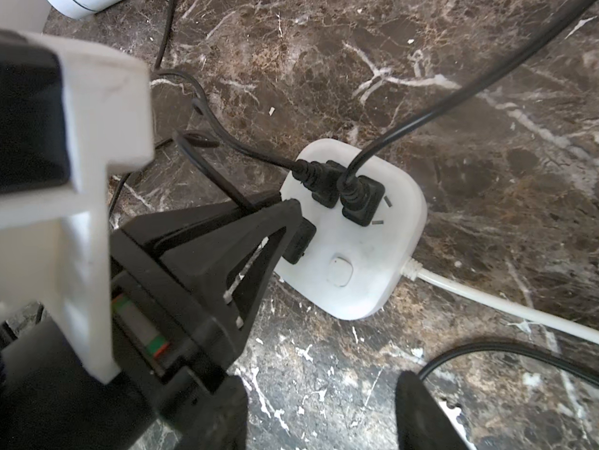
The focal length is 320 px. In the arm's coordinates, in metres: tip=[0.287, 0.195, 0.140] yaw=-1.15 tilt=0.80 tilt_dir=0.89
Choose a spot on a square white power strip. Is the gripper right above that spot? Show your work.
Square white power strip: pixel (344, 275)
Going straight down, the gripper lands at: (405, 336)
Gap right in the image ≈ -0.030 m
Gap up in the image ≈ 0.036 m
Image right, in the arm's axes = (cos(yaw), sin(yaw)) = (cos(-1.15), sin(-1.15)) = (0.408, -0.913)
Image up, in the arm's axes = (-sin(yaw), cos(yaw)) = (0.913, 0.408)
Move = gap right × image right + gap up × image up = -0.030 × (0.408, -0.913) + 0.036 × (0.913, 0.408) = (0.021, 0.042) m
Target = tip + move = (0.287, 0.195) + (0.021, 0.042) = (0.308, 0.237) m
Distance to move = √(0.021² + 0.042²) = 0.047 m
Lined up (within 0.02 m)? 0.047 ≥ 0.02, so no
